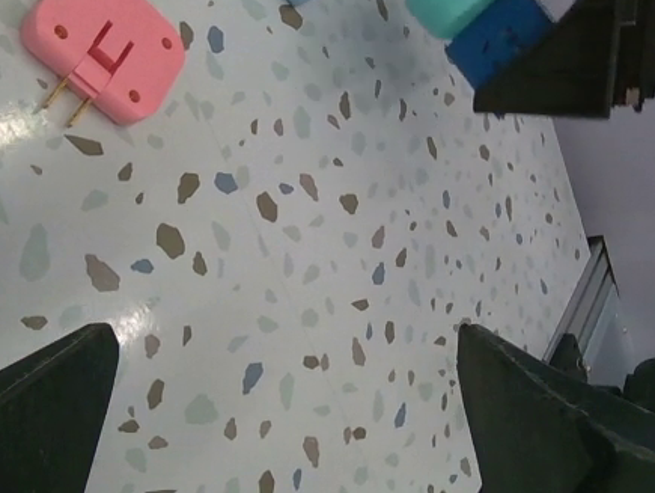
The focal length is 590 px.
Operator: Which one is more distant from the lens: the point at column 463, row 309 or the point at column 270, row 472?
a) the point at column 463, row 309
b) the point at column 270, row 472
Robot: a) the point at column 463, row 309
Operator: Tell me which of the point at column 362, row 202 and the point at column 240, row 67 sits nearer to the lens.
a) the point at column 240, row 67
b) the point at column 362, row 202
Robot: a) the point at column 240, row 67
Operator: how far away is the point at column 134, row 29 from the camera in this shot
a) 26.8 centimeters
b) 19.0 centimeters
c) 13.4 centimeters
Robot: a) 26.8 centimeters
